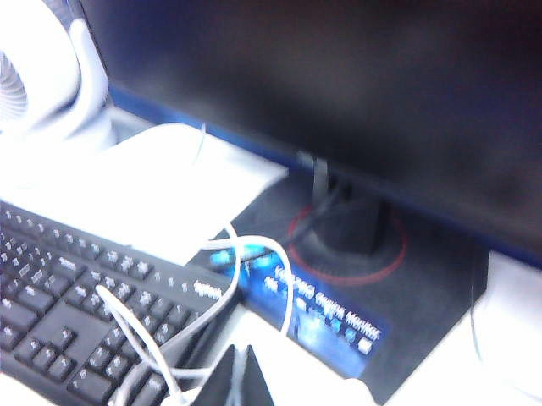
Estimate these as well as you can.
> Side of the keyboard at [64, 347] with respect to the end effector: left or right?
A) right
B) left
B
> Would a 60 mm advance of the TCP along its approach vector fall short of the keyboard?
A) No
B) Yes
B
